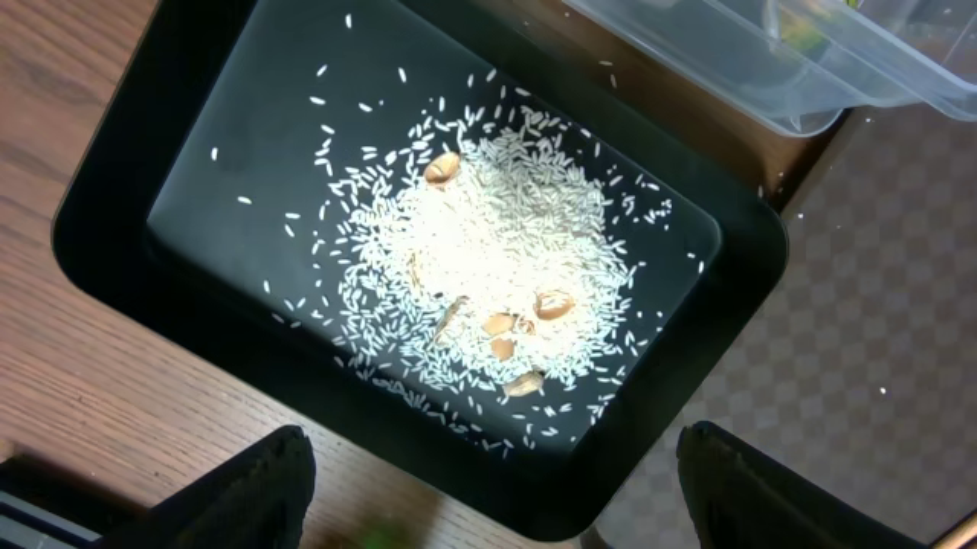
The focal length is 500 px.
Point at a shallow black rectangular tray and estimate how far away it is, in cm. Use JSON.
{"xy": [171, 269], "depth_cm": 24.4}
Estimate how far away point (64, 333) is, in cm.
25.3
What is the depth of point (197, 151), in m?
0.234
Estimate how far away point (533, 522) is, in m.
0.241
